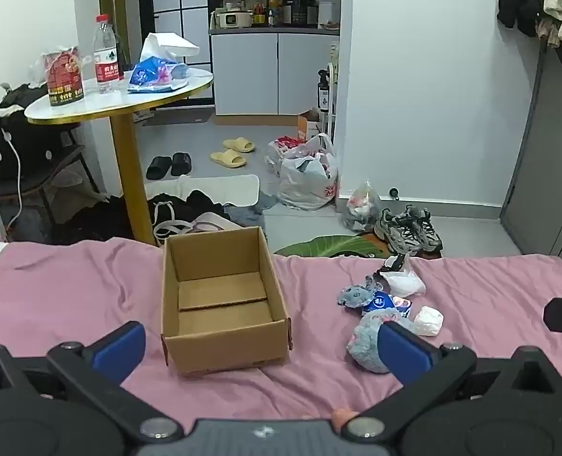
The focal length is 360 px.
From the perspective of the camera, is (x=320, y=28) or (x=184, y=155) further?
(x=320, y=28)

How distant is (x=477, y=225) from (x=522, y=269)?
3.516 feet

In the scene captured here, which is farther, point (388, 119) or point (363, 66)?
point (388, 119)

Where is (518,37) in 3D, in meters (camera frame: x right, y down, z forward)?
(1.028, -0.823, 1.098)

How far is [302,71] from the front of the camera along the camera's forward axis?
2.34 m

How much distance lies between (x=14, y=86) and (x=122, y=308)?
4.186ft

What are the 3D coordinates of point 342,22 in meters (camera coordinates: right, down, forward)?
(0.272, -0.887, 1.330)

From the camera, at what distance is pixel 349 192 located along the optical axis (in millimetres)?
1567

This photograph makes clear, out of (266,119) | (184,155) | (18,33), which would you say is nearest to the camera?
(18,33)

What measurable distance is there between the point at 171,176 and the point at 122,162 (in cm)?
90.7

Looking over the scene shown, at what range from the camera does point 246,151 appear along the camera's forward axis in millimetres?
2106

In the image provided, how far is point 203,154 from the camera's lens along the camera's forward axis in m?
2.14

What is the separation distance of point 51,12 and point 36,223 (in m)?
0.90

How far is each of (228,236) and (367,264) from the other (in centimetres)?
25.5

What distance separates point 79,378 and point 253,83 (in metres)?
2.58

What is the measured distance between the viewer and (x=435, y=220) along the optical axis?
158.2cm

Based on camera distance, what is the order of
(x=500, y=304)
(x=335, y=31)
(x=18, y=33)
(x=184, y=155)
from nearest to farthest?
(x=500, y=304), (x=18, y=33), (x=184, y=155), (x=335, y=31)

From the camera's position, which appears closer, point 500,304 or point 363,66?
point 500,304

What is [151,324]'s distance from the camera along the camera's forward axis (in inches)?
19.66

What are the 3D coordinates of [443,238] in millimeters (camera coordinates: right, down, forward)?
(726, 42, 1463)

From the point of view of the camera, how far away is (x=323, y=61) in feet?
7.55

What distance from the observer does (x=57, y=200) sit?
1346 mm

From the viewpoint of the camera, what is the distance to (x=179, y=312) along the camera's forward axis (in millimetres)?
518
